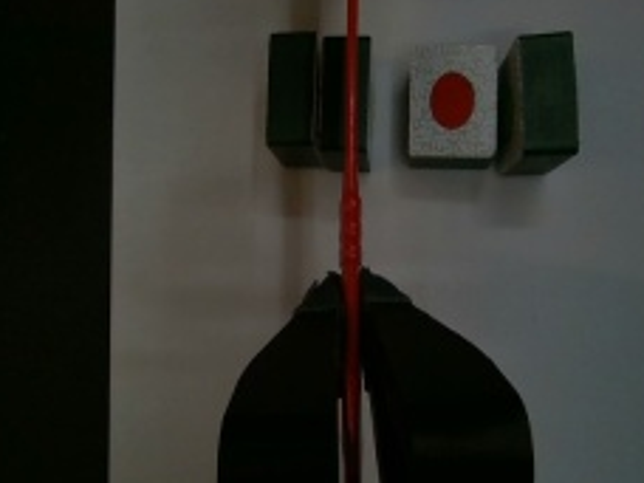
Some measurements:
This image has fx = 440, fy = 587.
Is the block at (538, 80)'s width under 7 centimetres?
yes
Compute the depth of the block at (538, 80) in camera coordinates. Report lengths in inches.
approximately 6.8 inches
